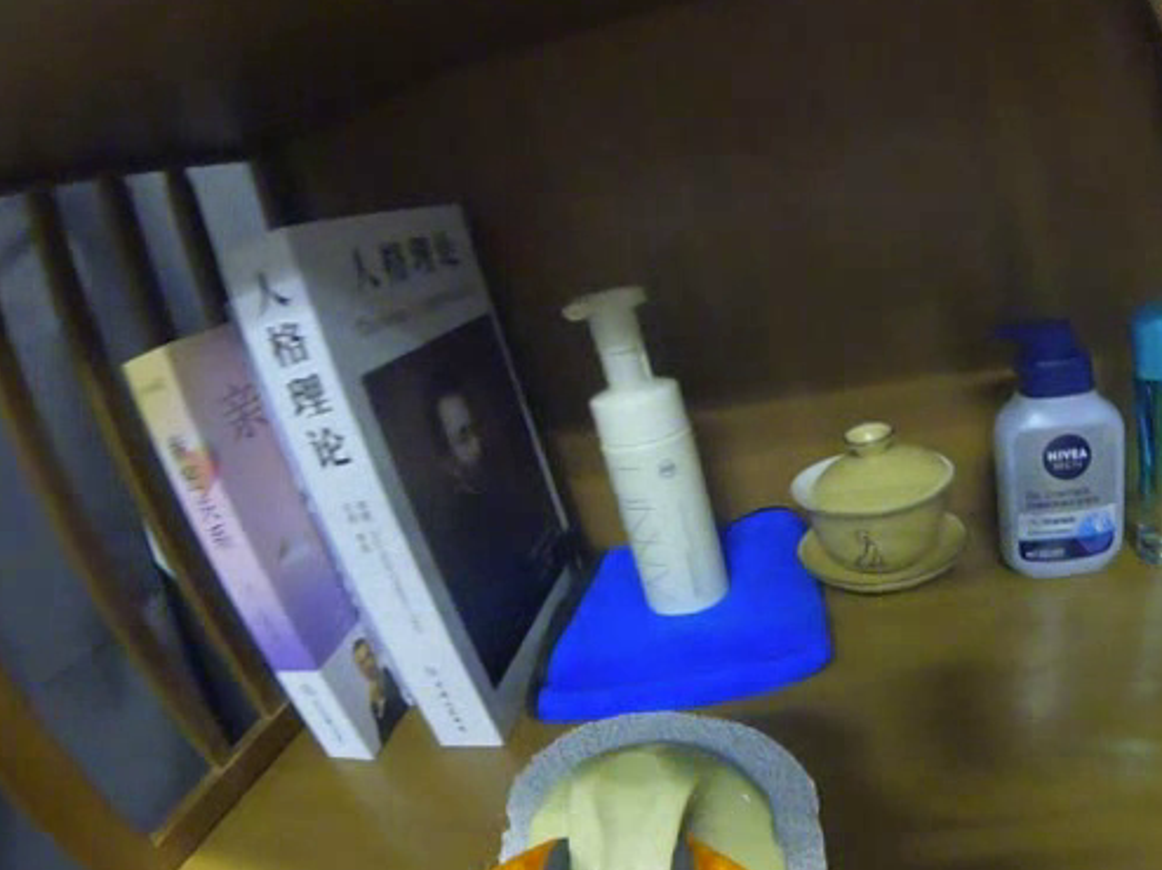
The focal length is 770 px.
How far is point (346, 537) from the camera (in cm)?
30.2
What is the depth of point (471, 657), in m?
0.33
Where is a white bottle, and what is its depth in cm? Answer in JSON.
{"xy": [1062, 450], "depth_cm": 32.0}
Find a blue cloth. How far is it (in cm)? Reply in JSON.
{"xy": [645, 661], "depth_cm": 34.9}
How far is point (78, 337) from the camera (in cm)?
28.4
